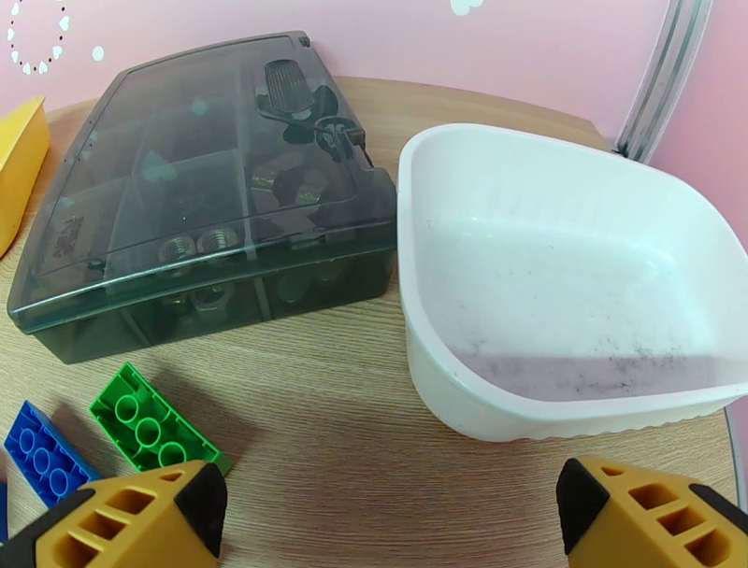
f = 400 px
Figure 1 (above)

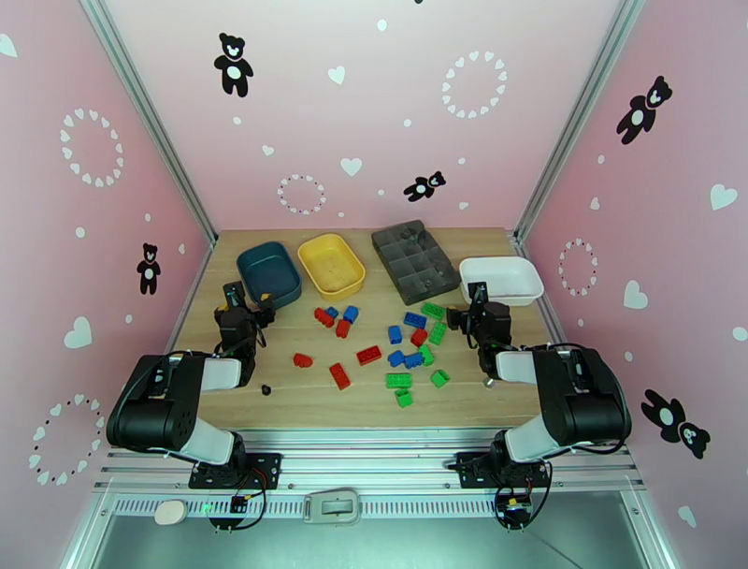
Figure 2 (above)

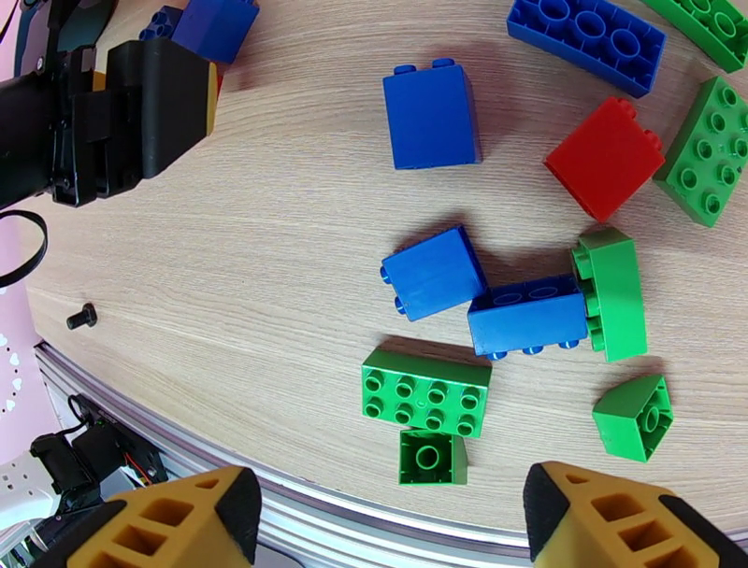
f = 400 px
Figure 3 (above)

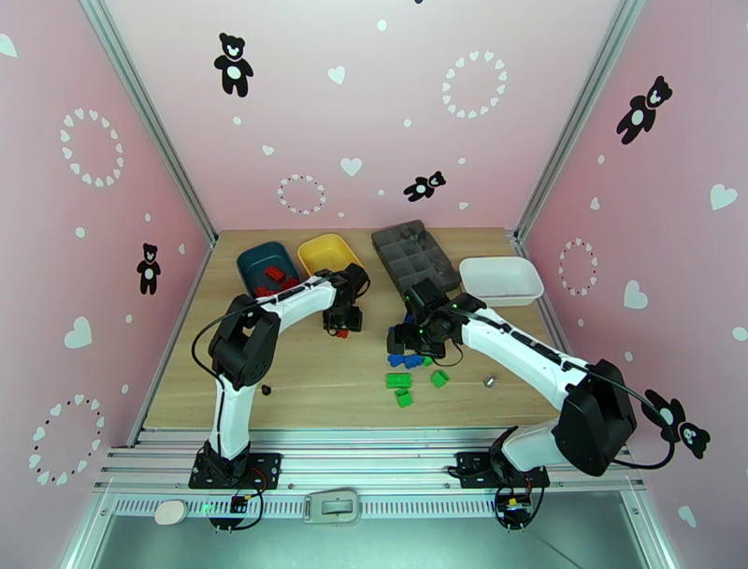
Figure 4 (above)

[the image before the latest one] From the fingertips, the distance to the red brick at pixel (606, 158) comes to 12.8 centimeters.
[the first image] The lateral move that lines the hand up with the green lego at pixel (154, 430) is 9.7 centimeters left.
